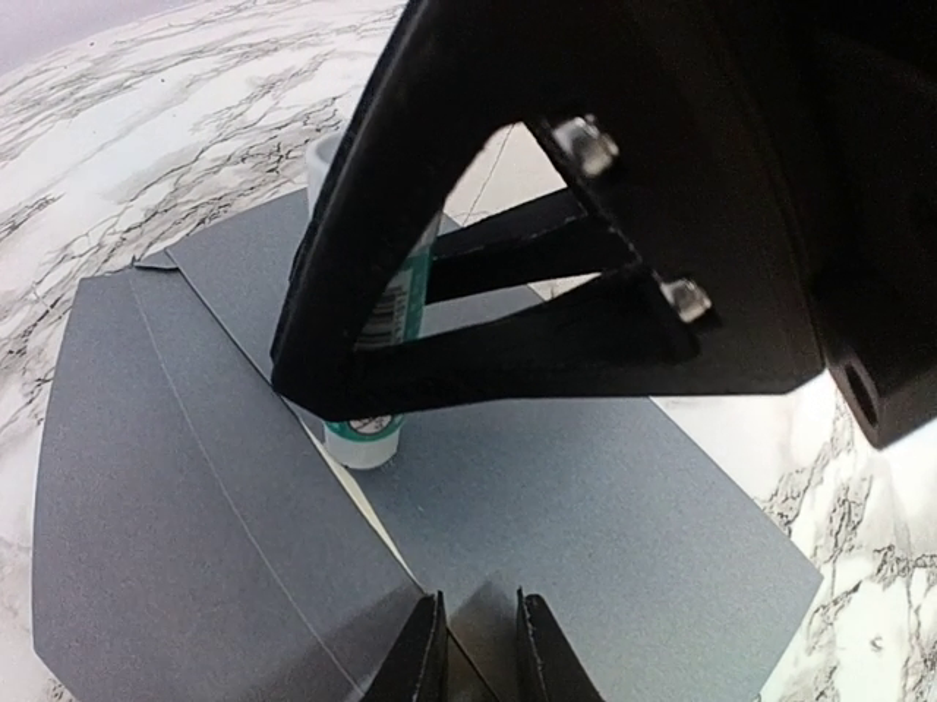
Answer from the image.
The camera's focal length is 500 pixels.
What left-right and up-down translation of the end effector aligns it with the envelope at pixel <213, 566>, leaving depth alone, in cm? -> left 6.0 centimeters; up 0.6 centimeters
